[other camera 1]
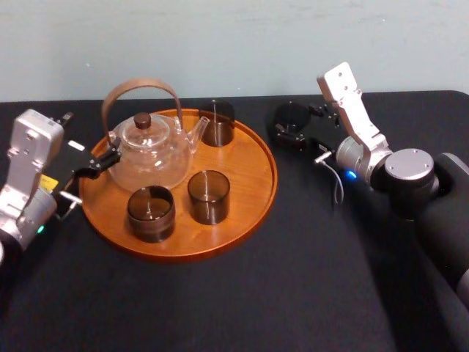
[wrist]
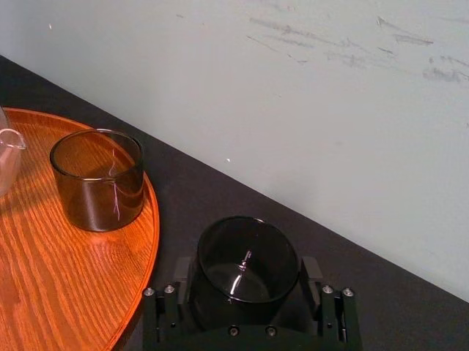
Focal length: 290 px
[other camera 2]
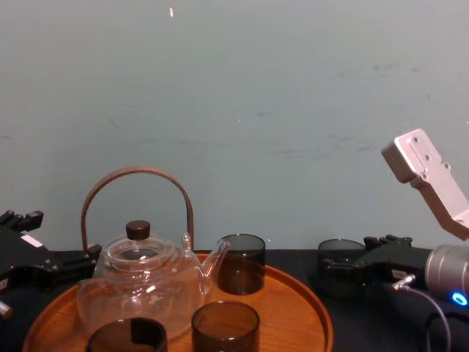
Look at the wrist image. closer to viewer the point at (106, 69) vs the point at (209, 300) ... the point at (209, 300)
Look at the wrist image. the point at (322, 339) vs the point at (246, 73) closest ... the point at (322, 339)
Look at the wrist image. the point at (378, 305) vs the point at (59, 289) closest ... the point at (59, 289)
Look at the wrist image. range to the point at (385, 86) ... 8.9in
